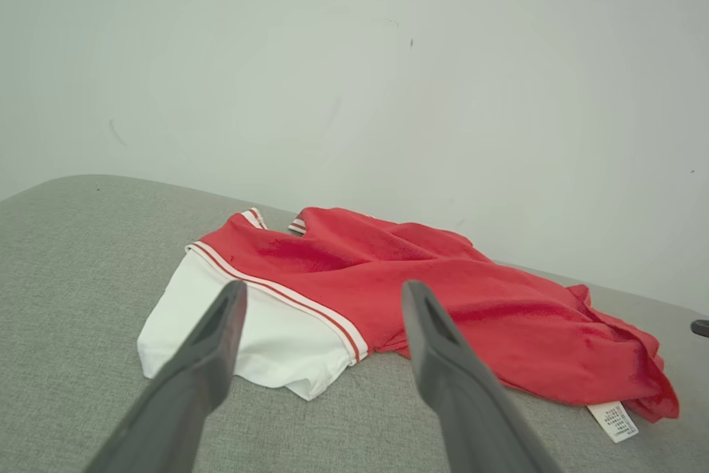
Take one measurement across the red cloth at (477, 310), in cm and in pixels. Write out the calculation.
True span: about 35.3 cm
Opposite edges: (221, 255), (657, 349)
Span in the image = sqrt((657 - 221)^2 + (349 - 255)^2) = 446 px
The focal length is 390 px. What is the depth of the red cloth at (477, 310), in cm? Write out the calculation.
Depth = focal length * true span / span in the image = 390 * 35.3 / 446 = 30.9 cm
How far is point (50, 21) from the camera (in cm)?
50.7
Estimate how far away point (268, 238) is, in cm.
32.4
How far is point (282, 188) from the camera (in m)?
0.624
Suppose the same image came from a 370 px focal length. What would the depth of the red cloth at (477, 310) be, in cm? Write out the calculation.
Depth = focal length * true span / span in the image = 370 * 35.3 / 446 = 29.3 cm
